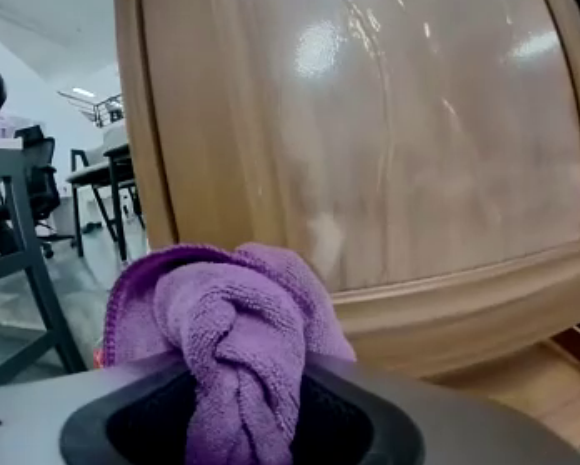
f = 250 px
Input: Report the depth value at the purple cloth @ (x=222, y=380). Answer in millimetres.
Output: approximately 68mm
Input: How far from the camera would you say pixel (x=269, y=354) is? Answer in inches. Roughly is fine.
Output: approximately 3in
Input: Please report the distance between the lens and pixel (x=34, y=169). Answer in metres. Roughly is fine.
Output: approximately 1.38m
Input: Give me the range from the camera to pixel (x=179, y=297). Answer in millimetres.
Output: approximately 86mm
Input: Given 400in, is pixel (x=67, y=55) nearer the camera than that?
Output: yes
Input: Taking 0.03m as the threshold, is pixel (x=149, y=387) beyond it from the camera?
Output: yes
